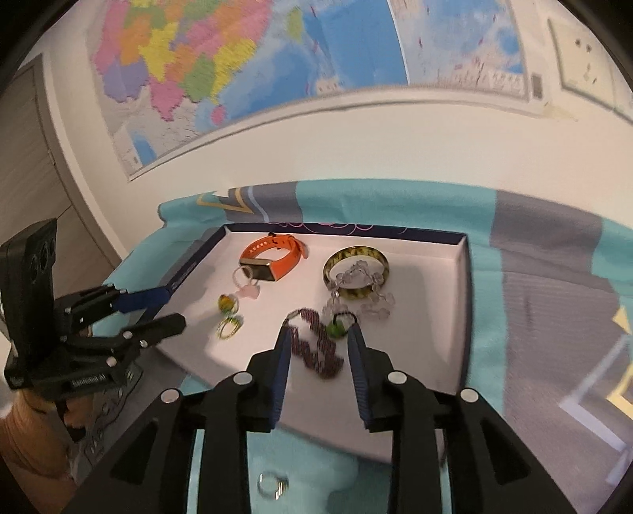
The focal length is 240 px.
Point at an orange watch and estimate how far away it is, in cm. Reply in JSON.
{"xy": [264, 268], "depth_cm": 23.5}
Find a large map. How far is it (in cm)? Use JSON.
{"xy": [218, 77], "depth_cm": 24.3}
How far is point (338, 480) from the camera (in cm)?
10.7
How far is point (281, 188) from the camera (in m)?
0.33
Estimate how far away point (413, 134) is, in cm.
21.8
